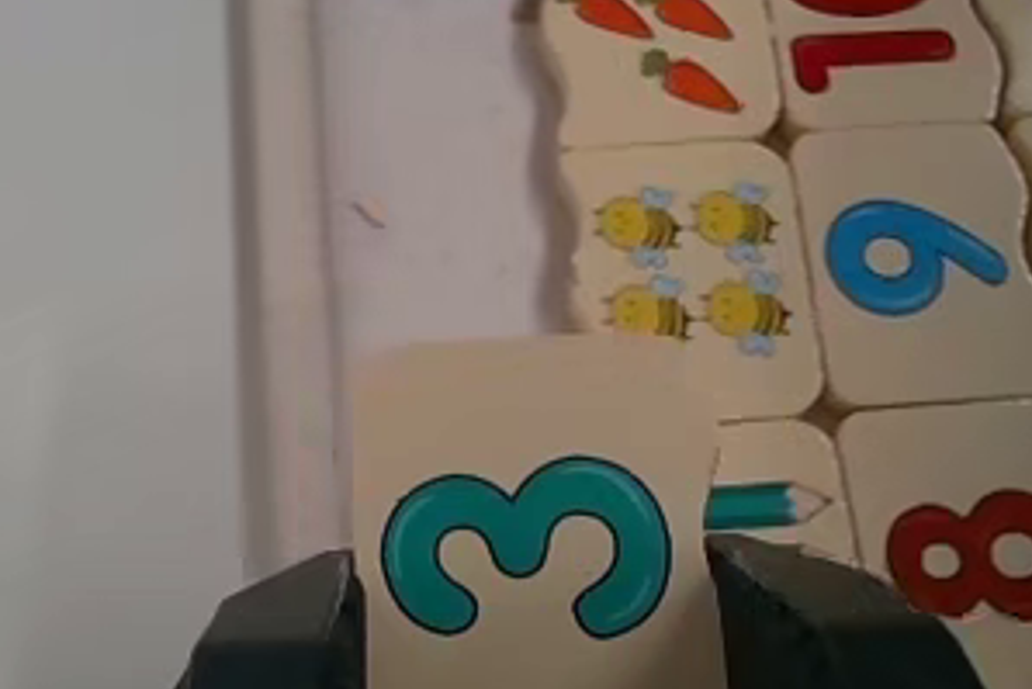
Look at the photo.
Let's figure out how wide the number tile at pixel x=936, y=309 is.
Approx. 2.6 cm
